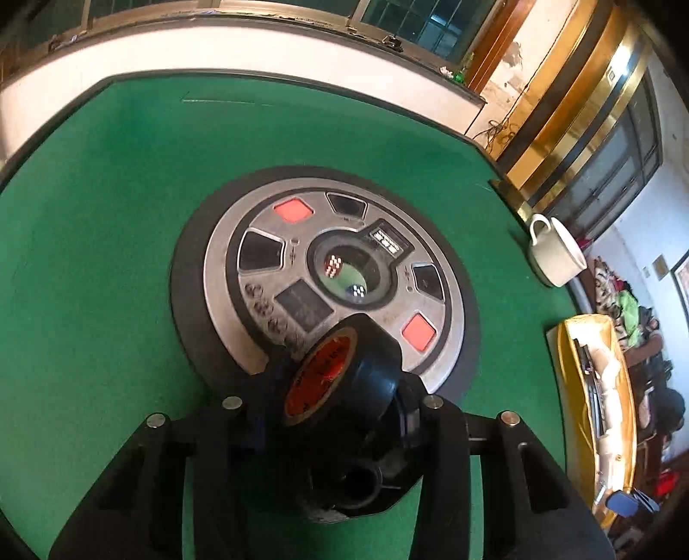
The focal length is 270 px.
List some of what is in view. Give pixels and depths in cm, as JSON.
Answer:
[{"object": "green tabletop", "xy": [108, 267], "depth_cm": 11.6}, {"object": "round grey control disc", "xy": [327, 284], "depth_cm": 15.9}]

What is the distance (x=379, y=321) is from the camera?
157 millimetres

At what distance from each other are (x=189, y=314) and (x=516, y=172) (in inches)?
62.78

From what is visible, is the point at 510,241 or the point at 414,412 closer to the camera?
the point at 414,412

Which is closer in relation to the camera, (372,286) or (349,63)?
(372,286)

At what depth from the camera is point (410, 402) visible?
0.248ft

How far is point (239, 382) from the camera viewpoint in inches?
4.47

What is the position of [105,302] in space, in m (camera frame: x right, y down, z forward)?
(-0.124, 0.010, 0.107)

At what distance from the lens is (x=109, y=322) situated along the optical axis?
103mm

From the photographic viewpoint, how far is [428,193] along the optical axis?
0.892 feet

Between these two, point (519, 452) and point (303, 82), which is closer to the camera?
point (519, 452)

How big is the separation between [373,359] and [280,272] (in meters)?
0.091

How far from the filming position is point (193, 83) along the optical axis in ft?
0.921

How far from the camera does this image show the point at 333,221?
0.625ft

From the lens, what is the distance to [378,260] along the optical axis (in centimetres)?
18.4

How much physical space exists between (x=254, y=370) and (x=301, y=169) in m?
0.173

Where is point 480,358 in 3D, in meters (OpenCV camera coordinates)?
(0.111, 0.055, 0.170)

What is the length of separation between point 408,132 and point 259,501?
479 millimetres
